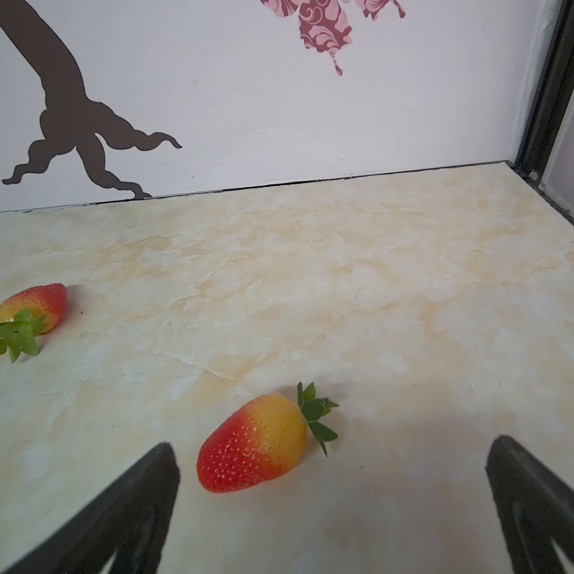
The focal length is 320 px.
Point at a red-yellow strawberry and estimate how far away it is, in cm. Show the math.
Position in the image: (254, 445)
Endpoints: (197, 472), (335, 404)
Apparent size = sqrt((335 - 197)^2 + (472 - 404)^2) = 154 px
Real size: about 7.9 cm
Depth = focal length * real size / apparent size = 320 * 7.9 / 154 = 16.4 cm
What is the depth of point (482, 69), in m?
0.414
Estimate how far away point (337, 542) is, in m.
0.155
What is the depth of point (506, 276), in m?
0.275
